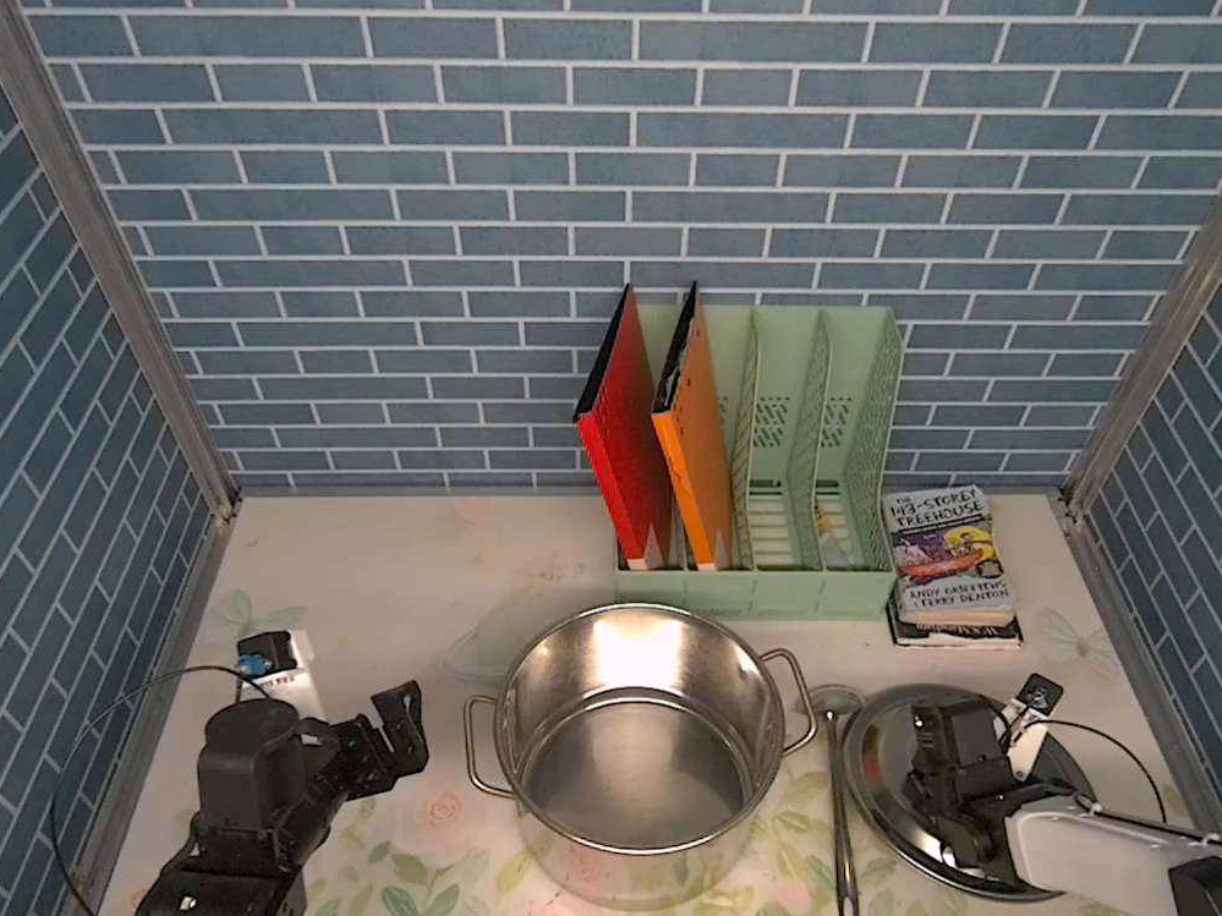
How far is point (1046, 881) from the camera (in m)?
0.639
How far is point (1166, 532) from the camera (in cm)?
109.5
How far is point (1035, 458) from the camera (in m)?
1.240
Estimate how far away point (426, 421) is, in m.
1.175
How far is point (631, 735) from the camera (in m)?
0.966
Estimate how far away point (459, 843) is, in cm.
91.5
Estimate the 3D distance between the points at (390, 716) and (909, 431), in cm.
80.2
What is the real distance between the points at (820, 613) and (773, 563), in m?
0.105
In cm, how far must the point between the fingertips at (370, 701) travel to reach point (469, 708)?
8.9
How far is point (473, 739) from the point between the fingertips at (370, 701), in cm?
9.6
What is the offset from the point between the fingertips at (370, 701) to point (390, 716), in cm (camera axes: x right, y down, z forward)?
4.0, -0.1, -8.8
